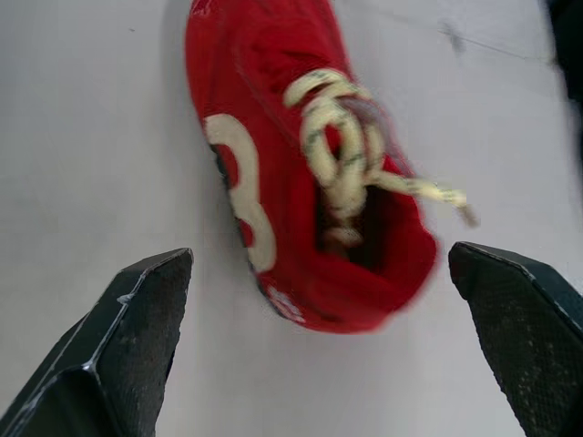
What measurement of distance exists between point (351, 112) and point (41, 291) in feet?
0.39

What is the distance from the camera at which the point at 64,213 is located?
5.06 inches

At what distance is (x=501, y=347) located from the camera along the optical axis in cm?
7.9

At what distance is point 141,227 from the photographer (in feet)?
0.45

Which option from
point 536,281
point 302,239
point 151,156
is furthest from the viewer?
point 151,156

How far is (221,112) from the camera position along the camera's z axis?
13.5 centimetres

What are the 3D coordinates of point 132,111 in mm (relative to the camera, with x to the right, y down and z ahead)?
(-66, -45, 145)

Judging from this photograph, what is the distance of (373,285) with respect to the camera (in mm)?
100

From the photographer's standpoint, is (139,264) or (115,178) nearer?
(139,264)

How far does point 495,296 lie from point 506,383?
19 millimetres

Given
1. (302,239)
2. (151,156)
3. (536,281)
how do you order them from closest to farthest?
1. (536,281)
2. (302,239)
3. (151,156)

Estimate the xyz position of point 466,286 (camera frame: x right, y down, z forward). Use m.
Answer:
(0.046, 0.017, 0.092)

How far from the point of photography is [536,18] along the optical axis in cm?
25.7

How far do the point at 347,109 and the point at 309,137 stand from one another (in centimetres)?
1.5

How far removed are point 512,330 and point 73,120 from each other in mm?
159

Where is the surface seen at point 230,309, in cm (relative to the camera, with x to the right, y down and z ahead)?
(-2.4, 3.5, 14.0)

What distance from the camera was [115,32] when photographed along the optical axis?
150mm

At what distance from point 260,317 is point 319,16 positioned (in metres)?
0.13

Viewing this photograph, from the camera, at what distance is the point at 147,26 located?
0.510ft

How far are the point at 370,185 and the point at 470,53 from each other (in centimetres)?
17.1

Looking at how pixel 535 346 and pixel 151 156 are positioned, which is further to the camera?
pixel 151 156

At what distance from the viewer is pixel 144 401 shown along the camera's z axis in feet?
0.22

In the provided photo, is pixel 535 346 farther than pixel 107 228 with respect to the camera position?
No
